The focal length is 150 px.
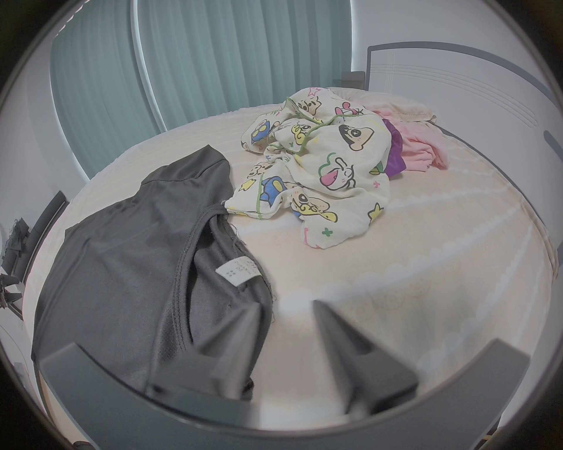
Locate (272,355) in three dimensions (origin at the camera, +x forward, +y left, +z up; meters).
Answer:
(0.081, 0.006, -0.086)

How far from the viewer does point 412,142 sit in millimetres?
197

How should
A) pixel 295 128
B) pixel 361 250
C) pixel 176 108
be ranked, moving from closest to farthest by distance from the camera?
1. pixel 361 250
2. pixel 295 128
3. pixel 176 108

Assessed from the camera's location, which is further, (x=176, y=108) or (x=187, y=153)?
(x=176, y=108)

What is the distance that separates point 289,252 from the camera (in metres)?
0.132

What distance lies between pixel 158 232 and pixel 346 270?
0.682ft

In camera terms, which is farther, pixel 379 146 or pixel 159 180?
pixel 159 180

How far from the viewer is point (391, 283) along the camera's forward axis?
10.2 cm

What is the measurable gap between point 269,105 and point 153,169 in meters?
0.807

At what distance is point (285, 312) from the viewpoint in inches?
3.94

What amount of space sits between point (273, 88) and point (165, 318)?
156.5cm

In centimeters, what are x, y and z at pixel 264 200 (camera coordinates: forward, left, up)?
(15.0, 1.6, 2.4)

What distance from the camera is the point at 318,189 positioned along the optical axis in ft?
0.493

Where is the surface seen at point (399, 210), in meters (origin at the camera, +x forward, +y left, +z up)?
(0.152, -0.140, 0.018)

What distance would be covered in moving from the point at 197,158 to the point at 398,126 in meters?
0.380

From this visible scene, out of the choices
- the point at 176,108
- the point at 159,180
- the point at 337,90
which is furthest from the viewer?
the point at 176,108

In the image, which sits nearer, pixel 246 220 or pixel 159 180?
pixel 246 220

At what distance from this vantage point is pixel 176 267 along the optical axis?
0.119 metres

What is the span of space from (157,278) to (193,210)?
83mm

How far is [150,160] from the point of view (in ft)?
1.279

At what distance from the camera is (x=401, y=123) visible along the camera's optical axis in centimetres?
21.4

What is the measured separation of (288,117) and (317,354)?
0.984 feet

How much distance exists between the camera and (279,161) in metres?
0.175
